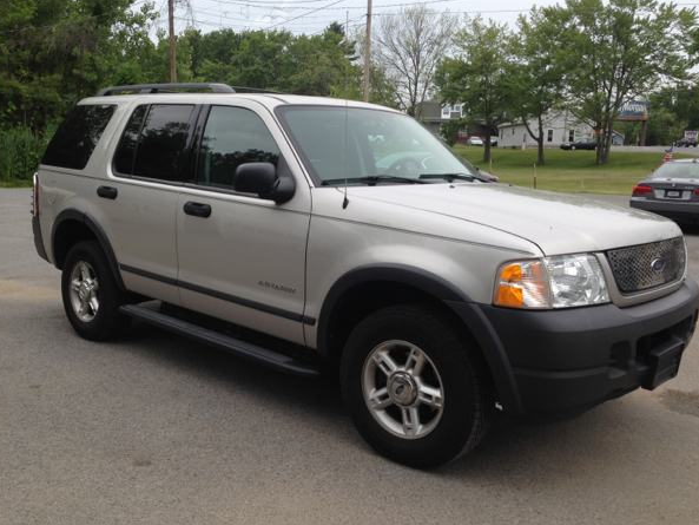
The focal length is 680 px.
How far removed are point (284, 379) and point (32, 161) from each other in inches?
933

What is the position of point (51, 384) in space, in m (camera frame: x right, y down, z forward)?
(-1.99, 0.81, 4.56)

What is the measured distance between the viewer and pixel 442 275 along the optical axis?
320cm

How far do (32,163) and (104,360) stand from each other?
74.9ft

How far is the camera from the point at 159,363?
507cm

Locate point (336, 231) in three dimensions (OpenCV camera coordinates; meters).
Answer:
(-0.07, -0.16, 3.64)

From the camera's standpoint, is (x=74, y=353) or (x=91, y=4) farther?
(x=91, y=4)

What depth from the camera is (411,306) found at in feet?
11.1

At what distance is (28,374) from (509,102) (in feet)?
192

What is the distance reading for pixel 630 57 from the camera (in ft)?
169

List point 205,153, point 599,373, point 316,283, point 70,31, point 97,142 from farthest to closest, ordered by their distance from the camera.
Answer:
1. point 70,31
2. point 97,142
3. point 205,153
4. point 316,283
5. point 599,373

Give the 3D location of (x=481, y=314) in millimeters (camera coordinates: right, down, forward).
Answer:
(591, 232, 3067)

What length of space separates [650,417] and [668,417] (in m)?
0.12

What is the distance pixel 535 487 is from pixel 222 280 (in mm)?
2166

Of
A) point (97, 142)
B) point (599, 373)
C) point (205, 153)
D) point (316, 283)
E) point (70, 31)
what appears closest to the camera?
point (599, 373)

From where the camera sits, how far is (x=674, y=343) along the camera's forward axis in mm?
3424

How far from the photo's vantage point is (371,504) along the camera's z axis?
3.12m

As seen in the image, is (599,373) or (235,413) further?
(235,413)

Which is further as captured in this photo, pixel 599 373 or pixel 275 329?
pixel 275 329

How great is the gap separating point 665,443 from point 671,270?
1.00 metres

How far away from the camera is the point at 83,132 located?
553 centimetres

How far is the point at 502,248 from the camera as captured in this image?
3.06m

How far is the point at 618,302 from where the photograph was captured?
3187 mm
